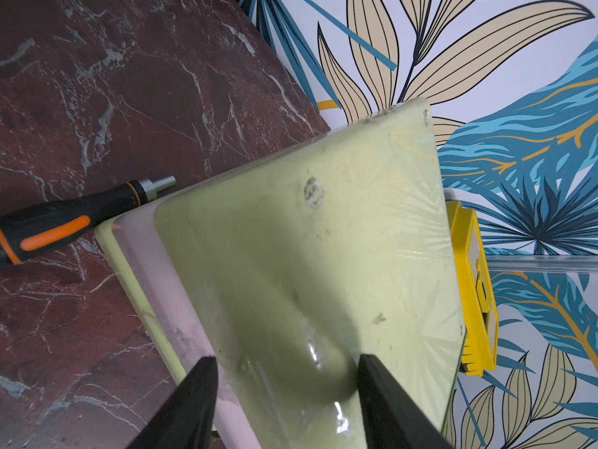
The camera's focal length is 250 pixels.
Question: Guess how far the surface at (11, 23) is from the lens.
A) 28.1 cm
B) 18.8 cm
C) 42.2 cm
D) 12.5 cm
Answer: B

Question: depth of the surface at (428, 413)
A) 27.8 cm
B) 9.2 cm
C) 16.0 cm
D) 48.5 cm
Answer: C

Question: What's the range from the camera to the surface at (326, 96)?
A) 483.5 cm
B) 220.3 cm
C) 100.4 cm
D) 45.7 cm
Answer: D

